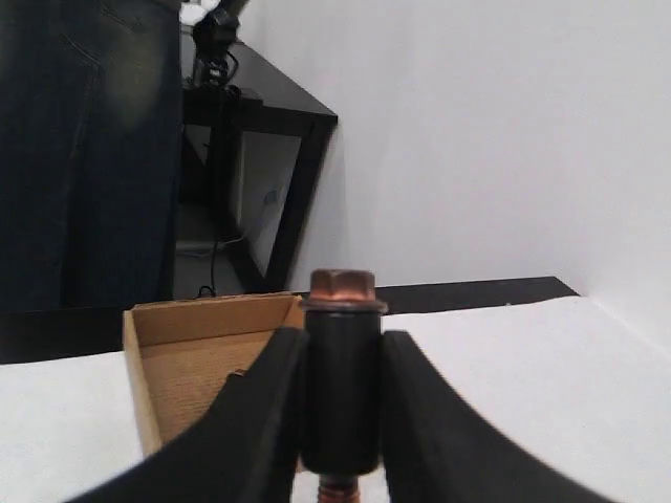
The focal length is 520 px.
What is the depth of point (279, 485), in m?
0.083
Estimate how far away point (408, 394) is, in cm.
8.8
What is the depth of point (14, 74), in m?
0.740
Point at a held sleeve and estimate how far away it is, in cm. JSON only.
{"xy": [341, 387], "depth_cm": 10.7}
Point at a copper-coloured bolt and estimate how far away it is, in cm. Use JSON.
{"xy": [345, 285], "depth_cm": 11.1}
